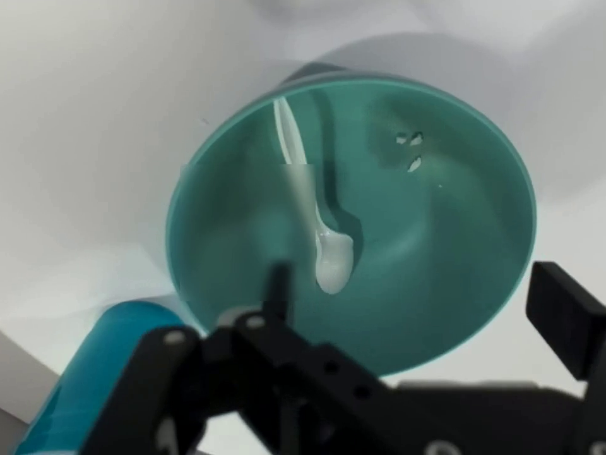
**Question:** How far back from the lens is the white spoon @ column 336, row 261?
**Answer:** 285 millimeters

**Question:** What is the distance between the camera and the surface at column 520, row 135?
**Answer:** 254 millimeters

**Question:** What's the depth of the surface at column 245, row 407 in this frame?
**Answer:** 118 millimeters

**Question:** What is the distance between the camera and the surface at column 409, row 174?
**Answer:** 262 millimeters

